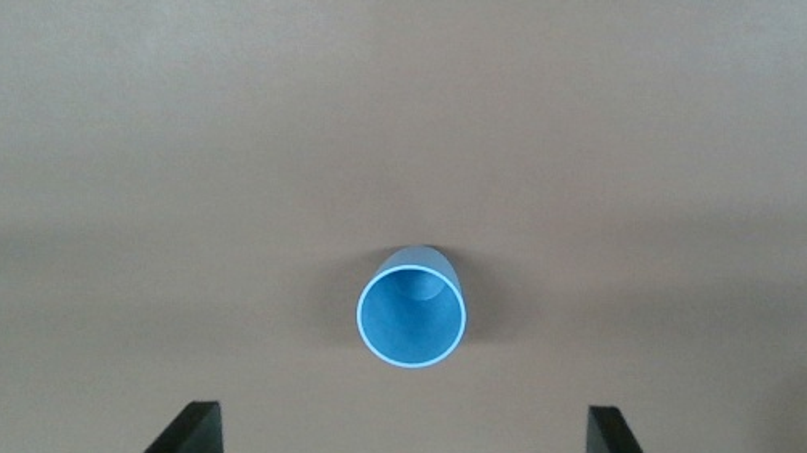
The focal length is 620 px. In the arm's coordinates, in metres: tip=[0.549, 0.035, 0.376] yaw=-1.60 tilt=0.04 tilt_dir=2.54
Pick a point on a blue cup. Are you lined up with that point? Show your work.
Blue cup: pixel (412, 301)
Going straight down, the gripper lands at: (442, 200)
Gap right in the picture ~ -0.027 m
Gap up in the picture ~ -0.088 m
Picture right, in the arm's axes = (cos(yaw), sin(yaw)) = (cos(-1.60), sin(-1.60)) = (-0.029, -1.000)
Picture up, in the arm's axes = (-sin(yaw), cos(yaw)) = (1.000, -0.029)
Move = gap right * picture right + gap up * picture up = -0.027 * (-0.029, -1.000) + (-0.088) * (1.000, -0.029) = (-0.087, 0.030) m
New position = tip + move = (0.549, 0.035) + (-0.087, 0.030) = (0.462, 0.065) m
Length of the move = sqrt((-0.087)**2 + 0.030**2) = 0.092 m
Lined up (within 0.02 m)? 0.092 >= 0.02, so no
